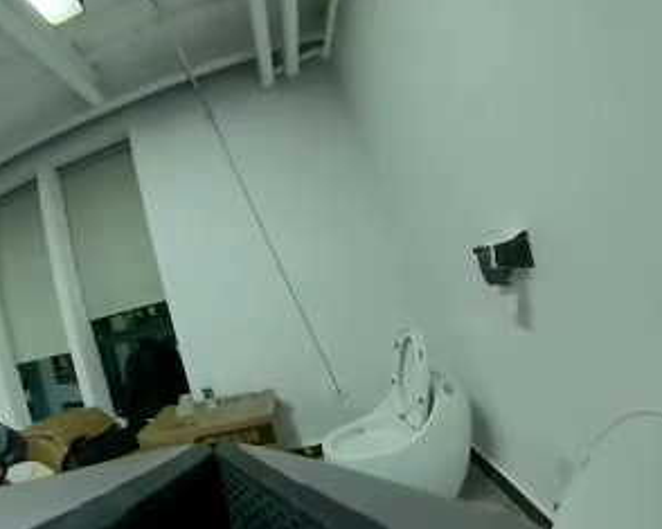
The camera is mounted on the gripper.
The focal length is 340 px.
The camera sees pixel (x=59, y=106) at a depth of 1.84 meters.
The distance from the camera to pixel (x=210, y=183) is 2.14 meters.
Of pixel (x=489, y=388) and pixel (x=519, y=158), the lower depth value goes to pixel (x=519, y=158).
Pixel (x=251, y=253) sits 2.14 meters from the camera.
